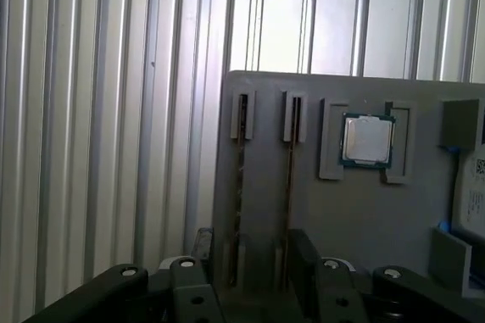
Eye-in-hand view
If the wrist camera rolled 180 degrees about its lens axis, on which side of the ram seen at (241, 118) would the fixture seen at (355, 216) appear, right or left?
Answer: Left
If you number the objects in this photo along a horizontal line so that the ram seen at (241, 118) gets a larger number than the fixture seen at (355, 216), do you start counting from the left or right?
Answer: Right
Should a rope on the CPU chip seen at (367, 141) be pulled rightwards to centre it in the frame?
Answer: No
If this image loads line by line from the top down, which of the fixture seen at (355, 216) or the ram seen at (241, 118) appears on screen first?
Answer: The ram
Ignoring the half of the frame that the CPU chip seen at (367, 141) is missing from, which half remains to look at, left or right?
Answer: Right
